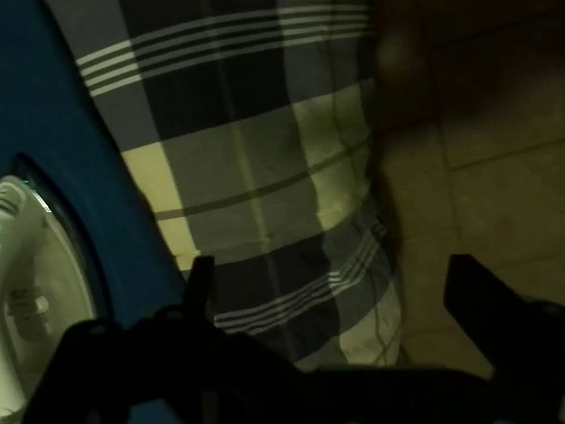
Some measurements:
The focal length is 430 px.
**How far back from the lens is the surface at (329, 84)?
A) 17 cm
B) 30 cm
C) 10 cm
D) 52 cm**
D

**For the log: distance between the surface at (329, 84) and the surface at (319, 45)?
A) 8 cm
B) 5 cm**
B

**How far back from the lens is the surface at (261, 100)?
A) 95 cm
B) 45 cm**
B

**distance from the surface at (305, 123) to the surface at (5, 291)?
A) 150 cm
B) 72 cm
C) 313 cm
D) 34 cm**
D

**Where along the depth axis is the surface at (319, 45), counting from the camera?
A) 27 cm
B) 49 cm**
B

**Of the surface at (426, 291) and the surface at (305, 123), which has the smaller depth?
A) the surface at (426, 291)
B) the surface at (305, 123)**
B

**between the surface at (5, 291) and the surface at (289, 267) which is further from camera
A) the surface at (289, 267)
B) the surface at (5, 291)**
A

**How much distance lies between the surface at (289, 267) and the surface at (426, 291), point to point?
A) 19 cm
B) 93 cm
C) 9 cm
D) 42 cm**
B

